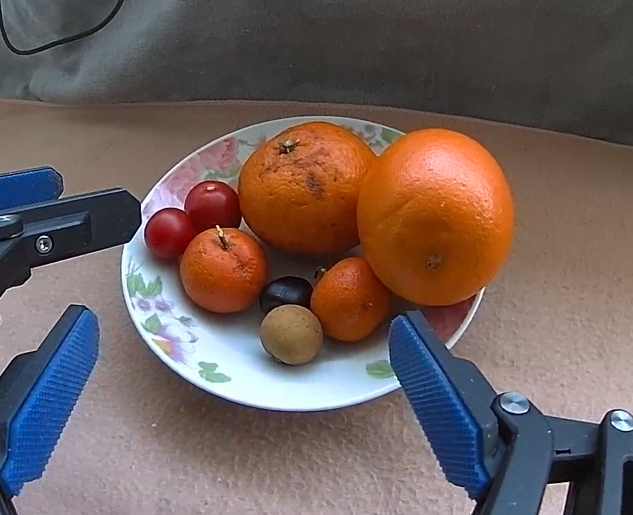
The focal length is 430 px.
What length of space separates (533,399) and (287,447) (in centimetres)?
10.8

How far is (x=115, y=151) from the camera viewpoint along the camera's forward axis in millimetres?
302

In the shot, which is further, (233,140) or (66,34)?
(66,34)

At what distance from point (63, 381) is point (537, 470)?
10.0cm

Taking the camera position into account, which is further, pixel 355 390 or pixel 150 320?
pixel 150 320

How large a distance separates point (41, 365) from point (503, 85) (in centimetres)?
28.1

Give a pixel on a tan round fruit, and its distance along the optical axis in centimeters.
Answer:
(291, 333), 16.5 centimeters

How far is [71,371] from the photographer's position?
0.089 m

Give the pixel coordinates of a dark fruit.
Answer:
[286, 293]

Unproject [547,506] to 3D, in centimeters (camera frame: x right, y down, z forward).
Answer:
(9.9, 10.3, 13.5)

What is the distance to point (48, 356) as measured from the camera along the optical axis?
82 millimetres

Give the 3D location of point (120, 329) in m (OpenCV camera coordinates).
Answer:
(-0.101, 0.040, 0.206)

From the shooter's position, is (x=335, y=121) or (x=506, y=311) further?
(x=335, y=121)

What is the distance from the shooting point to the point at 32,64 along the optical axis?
33.5cm

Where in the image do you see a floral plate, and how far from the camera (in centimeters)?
(307, 386), 15.9 centimeters

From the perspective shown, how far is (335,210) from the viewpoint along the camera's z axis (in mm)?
185

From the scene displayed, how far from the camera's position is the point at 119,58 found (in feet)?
0.909

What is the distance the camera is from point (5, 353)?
0.194m

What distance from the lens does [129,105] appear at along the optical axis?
13.01 inches

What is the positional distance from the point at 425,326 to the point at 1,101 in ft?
1.587
